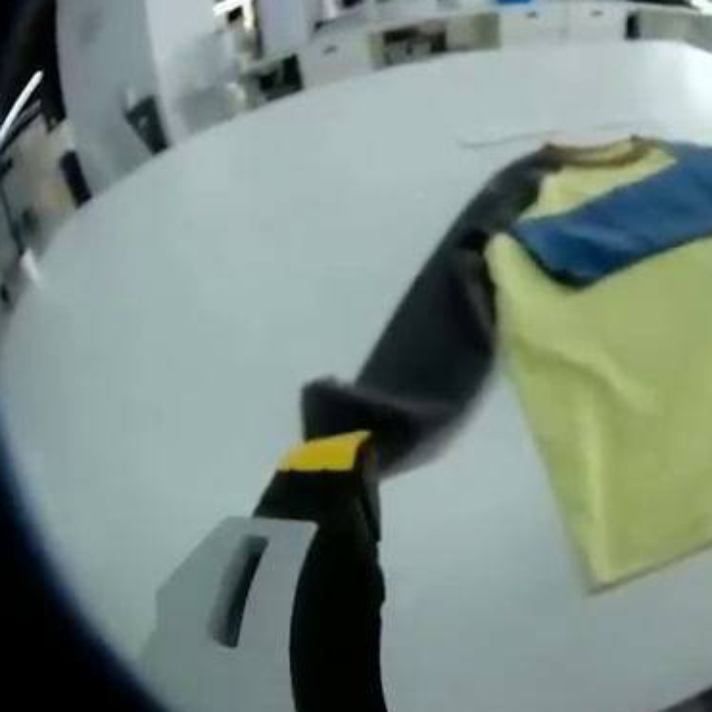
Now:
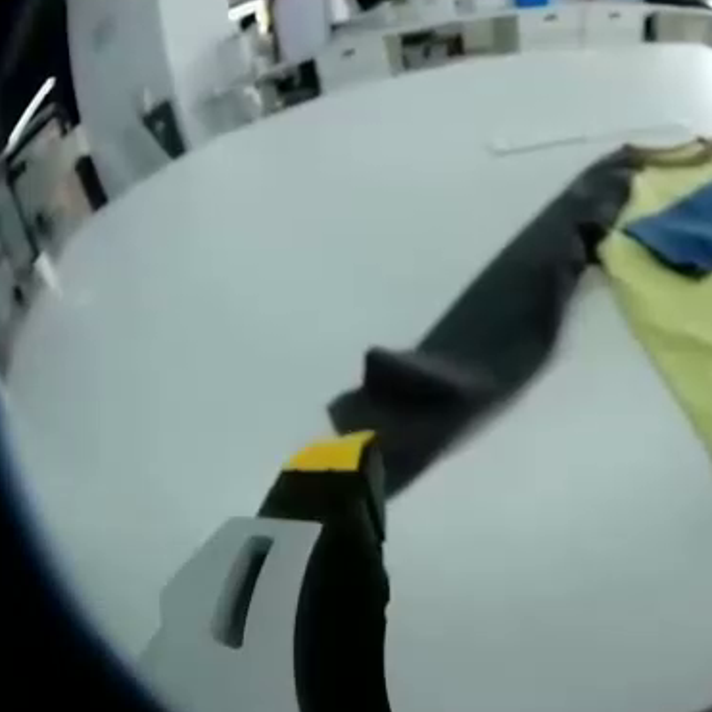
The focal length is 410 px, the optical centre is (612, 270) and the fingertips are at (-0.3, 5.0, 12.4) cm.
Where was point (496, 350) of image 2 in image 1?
[435, 363]
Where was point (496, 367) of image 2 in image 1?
[446, 377]
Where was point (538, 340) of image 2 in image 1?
[472, 350]
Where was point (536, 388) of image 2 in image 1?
[478, 401]
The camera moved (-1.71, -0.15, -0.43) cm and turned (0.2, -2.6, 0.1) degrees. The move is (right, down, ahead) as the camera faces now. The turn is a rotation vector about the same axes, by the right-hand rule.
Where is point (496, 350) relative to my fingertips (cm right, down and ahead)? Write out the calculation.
In image 1: (435, 363)
Lens distortion: too large to triangulate
Estimated depth ≈ 26.6 cm
Right of the camera ≈ -7.9 cm
Down from the camera ≈ 5.4 cm
Offset = (right, down, depth) - fingertips = (-7.9, 5.4, 26.6) - (-0.3, 5.0, 12.4) = (-7.6, 0.4, 14.2) cm
Between the fingers? no
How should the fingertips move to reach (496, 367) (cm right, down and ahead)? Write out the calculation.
In image 1: (446, 377)
Lens distortion: too large to triangulate
Estimated depth ≈ 25.7 cm
Right of the camera ≈ -7.7 cm
Down from the camera ≈ 6.4 cm
Offset = (right, down, depth) - fingertips = (-7.7, 6.4, 25.7) - (-0.3, 5.0, 12.4) = (-7.4, 1.4, 13.3) cm
Between the fingers? no
